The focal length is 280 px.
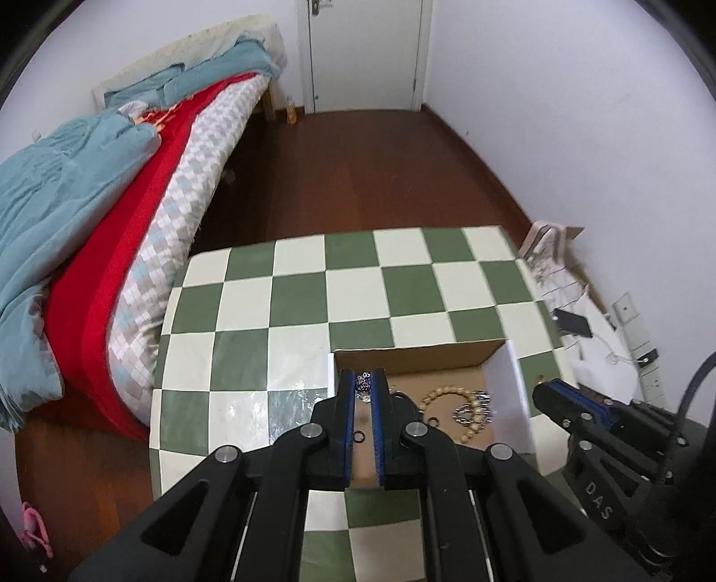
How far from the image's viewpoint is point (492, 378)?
0.280m

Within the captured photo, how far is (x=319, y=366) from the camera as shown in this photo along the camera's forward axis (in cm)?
30.9

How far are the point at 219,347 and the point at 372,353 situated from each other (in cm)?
20.3

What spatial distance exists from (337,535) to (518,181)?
138.8 centimetres

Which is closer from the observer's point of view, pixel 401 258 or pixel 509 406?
pixel 509 406

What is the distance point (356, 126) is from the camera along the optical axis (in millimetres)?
1628

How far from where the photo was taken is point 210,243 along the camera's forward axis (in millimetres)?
1024

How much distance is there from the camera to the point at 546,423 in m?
0.266

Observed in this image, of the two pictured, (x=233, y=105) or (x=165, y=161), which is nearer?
(x=165, y=161)

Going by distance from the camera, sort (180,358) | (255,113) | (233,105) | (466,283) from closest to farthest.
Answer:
(180,358) < (466,283) < (233,105) < (255,113)

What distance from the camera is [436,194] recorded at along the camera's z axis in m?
1.208

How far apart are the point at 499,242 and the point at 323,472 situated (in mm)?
464

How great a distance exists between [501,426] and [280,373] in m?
0.257

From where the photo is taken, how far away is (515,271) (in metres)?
0.390

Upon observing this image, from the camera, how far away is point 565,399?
4.77 inches

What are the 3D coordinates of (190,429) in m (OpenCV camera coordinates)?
(-0.202, 0.150, 0.258)

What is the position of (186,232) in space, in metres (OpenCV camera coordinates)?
(-0.352, -0.146, 0.463)

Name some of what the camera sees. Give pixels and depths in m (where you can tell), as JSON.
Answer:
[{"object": "checked table", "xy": [296, 314], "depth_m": 0.344}, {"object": "white cardboard box", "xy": [508, 381], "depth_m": 0.245}, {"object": "door", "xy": [365, 54]}, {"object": "silver chain", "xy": [364, 384]}, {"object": "bed", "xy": [138, 182], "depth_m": 0.459}, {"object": "wooden bead bracelet", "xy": [441, 394]}]
